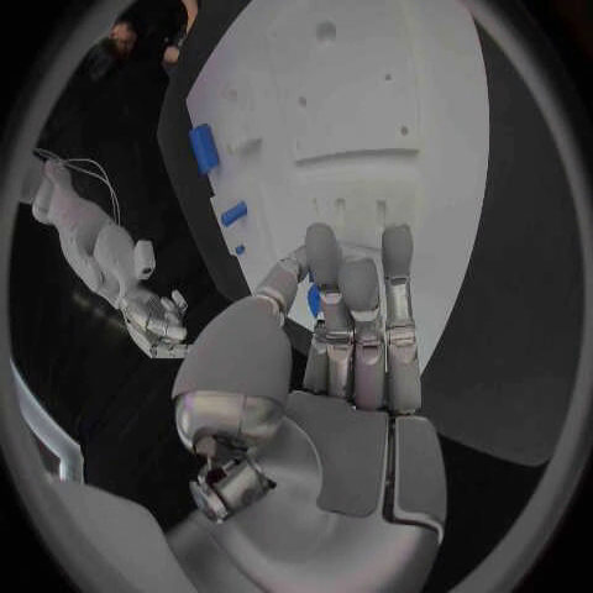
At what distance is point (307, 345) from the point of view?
37.3 cm

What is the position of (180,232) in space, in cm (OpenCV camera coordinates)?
(-93.1, -40.3, 110.1)

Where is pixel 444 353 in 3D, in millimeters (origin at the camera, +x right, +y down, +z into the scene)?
(174, 55, 155)

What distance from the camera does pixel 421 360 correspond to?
0.588ft

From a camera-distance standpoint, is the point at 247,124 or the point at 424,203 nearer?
the point at 424,203

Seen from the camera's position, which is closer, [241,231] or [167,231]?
[241,231]

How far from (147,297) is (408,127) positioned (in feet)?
1.257

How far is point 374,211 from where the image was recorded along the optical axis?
0.397 ft

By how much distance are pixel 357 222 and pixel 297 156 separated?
7.3cm

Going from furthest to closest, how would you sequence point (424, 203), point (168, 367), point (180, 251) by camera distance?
point (180, 251) > point (168, 367) > point (424, 203)

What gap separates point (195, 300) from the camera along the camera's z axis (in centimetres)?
131.3

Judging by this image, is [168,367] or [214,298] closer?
[168,367]

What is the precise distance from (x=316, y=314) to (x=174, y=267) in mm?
1373

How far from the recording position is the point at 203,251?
1.705ft

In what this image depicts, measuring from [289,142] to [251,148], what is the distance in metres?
0.062

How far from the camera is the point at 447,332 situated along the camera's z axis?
0.140 metres

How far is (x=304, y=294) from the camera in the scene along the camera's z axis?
0.849 ft

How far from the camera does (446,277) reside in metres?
0.112

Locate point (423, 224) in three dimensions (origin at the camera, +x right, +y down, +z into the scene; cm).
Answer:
(9.6, -4.5, 10.7)

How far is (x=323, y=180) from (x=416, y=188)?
0.078 metres

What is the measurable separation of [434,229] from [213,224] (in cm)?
41.3

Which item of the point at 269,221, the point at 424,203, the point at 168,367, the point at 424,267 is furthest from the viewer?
the point at 168,367

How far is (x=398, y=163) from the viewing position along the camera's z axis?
95mm
